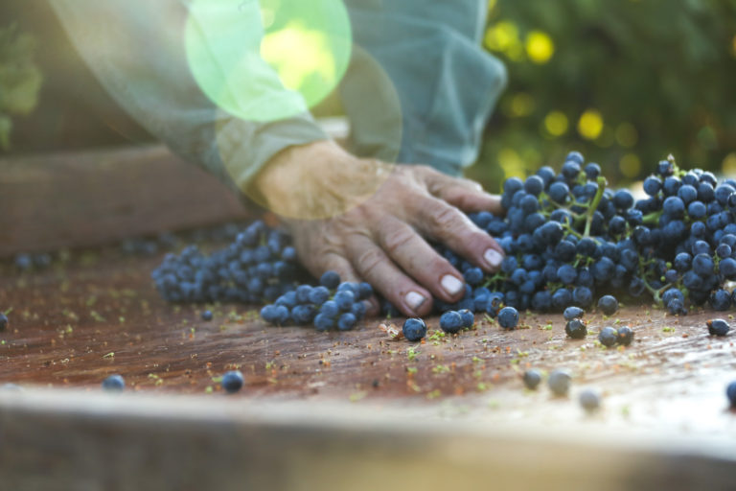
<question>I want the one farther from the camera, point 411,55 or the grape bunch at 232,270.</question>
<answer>point 411,55</answer>
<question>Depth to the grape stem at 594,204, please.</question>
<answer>591 millimetres</answer>
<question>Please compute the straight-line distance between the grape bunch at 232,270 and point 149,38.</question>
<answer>170 millimetres</answer>
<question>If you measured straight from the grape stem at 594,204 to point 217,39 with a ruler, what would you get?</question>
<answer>271 millimetres</answer>
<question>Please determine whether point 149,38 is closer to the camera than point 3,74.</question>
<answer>yes</answer>
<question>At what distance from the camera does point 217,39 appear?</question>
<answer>697 millimetres</answer>
